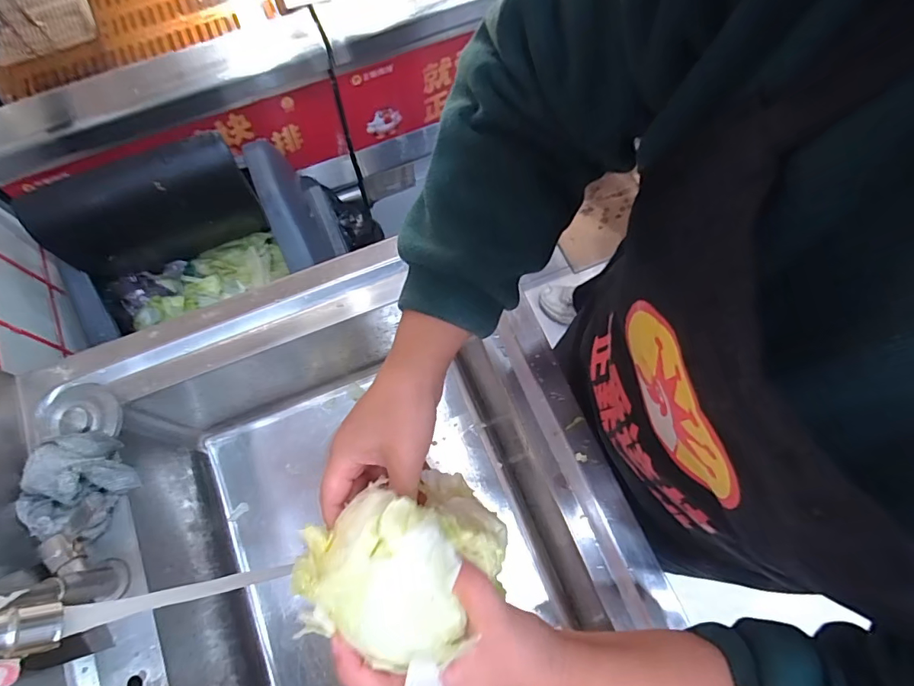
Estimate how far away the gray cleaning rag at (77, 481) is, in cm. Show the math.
Edges: (19, 485), (139, 485)
Physical size ≈ 12.0 cm
Size in pixels = 139 - 19 = 120 px
Focal length ≈ 470 px
Distance from the camera = focal length * physical size / size in pixels = 470 * 12.0 / 120 = 47.0 cm
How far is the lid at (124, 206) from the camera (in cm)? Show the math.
Edges: (41, 246), (245, 177)
Physical size ≈ 28.5 cm
Size in pixels = sqrt((245 - 41)^2 + (246 - 177)^2) = 215 px
Distance from the camera = focal length * physical size / size in pixels = 470 * 28.5 / 215 = 62.3 cm
